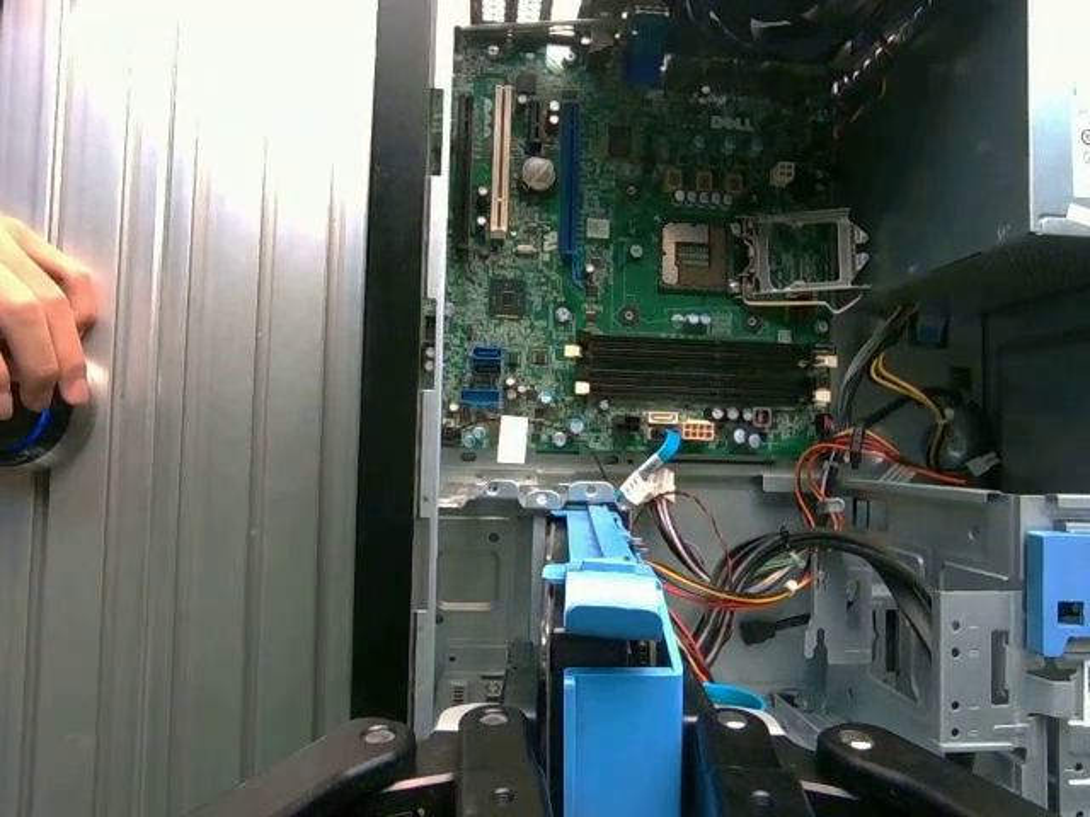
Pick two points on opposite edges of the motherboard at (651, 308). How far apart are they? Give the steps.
True size ≈ 22.2 cm
Endpoints: (646, 448), (660, 79)
Size in pixels = √((660 - 646)² + (448 - 79)²) = 369 px
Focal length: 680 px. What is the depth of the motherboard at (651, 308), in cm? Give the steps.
Distance from the camera = focal length · true size / size in pixels = 680 · 22.2 / 369 = 40.9 cm
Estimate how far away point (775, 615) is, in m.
0.407
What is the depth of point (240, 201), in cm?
39.5
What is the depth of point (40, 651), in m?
0.374
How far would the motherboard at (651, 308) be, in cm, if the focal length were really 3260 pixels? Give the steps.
Distance from the camera = focal length · true size / size in pixels = 3260 · 22.2 / 369 = 196.1 cm
